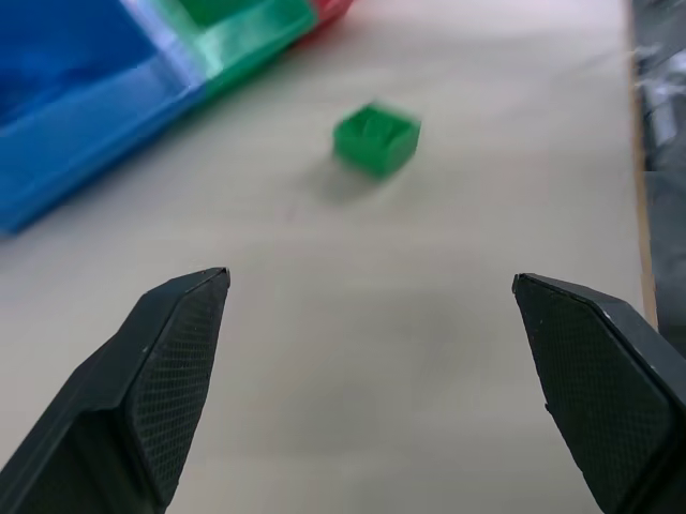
Give a pixel on a loose green block, and its distance along the optical axis in cm.
(x=375, y=138), 20.7 centimetres
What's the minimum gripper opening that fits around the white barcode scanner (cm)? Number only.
not in the image
